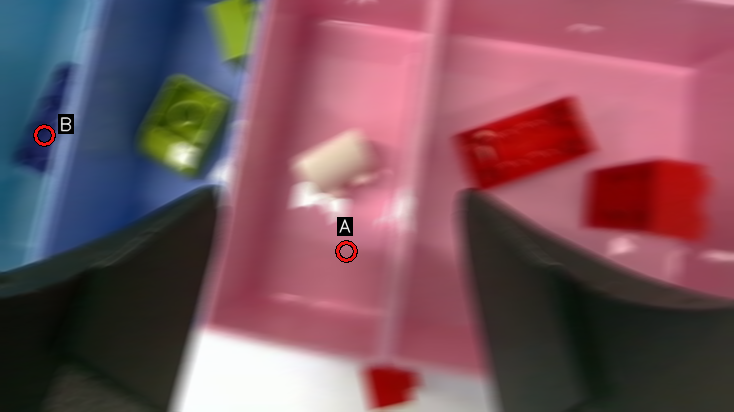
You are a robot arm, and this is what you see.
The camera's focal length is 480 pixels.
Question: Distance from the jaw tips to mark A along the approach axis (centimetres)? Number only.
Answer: 3.7

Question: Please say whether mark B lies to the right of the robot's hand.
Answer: no

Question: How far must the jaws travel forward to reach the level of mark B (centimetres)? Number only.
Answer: 8.9

